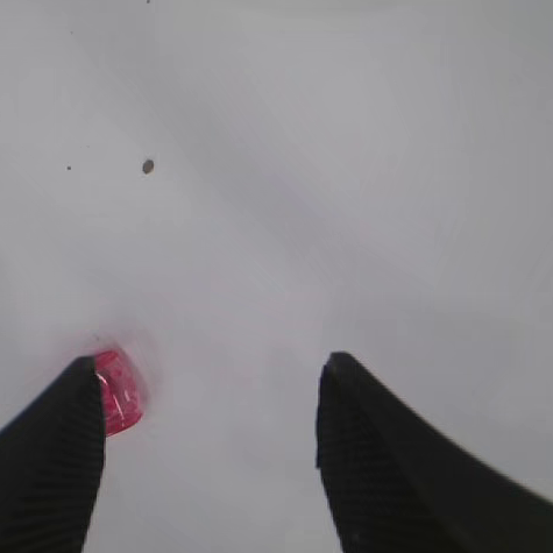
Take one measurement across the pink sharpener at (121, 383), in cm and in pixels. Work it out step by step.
True size ≈ 4.0 cm
Edges: (116, 345), (128, 427)
Size in the image = sqrt((128 - 116)^2 + (427 - 345)^2) = 83 px
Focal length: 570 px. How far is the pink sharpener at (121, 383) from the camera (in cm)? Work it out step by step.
Depth = focal length * true size / size in the image = 570 * 4.0 / 83 = 27.5 cm
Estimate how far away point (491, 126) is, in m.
0.274
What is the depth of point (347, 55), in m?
0.269
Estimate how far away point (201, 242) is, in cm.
27.9
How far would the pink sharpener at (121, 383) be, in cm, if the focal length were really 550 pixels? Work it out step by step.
Depth = focal length * true size / size in the image = 550 * 4.0 / 83 = 26.5 cm
